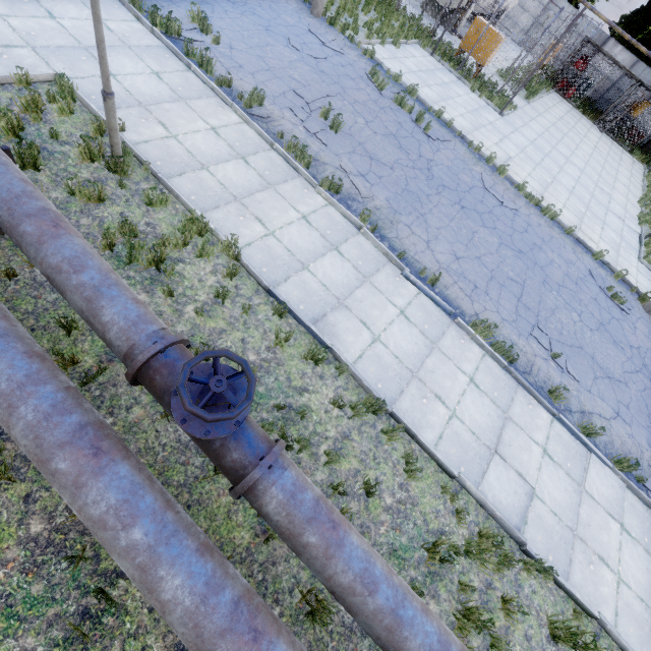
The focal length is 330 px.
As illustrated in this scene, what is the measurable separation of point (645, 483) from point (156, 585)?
9710 mm

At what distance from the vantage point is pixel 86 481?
2.68 metres

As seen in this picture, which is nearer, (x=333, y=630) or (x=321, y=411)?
(x=333, y=630)

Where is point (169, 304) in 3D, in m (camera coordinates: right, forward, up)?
(-2.42, 5.04, 0.32)

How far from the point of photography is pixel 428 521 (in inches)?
195

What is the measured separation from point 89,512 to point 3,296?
335 cm

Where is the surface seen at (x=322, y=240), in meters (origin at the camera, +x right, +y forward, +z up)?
(-0.06, 7.09, 1.85)

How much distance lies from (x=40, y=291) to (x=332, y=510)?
15.5 ft

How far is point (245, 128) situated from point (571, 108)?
96.9 ft

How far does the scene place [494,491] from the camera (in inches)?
222

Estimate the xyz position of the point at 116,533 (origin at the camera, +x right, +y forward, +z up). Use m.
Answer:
(-1.68, 2.62, -1.68)

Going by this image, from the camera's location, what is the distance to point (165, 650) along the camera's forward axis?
3271 mm

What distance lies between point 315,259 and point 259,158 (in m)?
3.03

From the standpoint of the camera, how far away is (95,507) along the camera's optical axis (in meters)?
2.65

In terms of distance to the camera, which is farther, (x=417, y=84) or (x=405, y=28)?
(x=405, y=28)

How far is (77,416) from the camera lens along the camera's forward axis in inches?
114

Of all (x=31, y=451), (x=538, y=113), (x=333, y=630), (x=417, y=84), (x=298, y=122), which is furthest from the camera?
(x=538, y=113)

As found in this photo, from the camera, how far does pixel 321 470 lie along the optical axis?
15.5ft

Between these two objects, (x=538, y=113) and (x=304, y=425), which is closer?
(x=304, y=425)

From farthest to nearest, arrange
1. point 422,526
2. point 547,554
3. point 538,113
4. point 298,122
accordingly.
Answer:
point 538,113 → point 298,122 → point 547,554 → point 422,526

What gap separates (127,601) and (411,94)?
16.6 m

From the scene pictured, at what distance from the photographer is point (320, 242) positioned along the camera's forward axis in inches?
277

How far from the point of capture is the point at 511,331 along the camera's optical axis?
813cm
